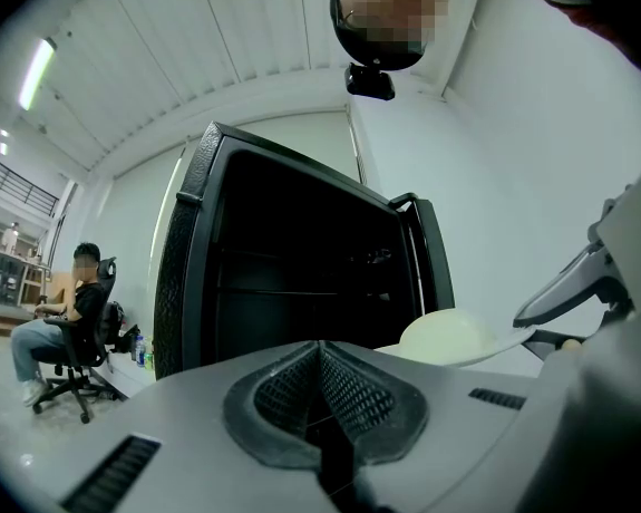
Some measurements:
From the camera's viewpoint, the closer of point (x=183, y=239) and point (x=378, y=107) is point (x=183, y=239).
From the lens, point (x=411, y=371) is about 62 mm away.
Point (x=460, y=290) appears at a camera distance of 816 mm.
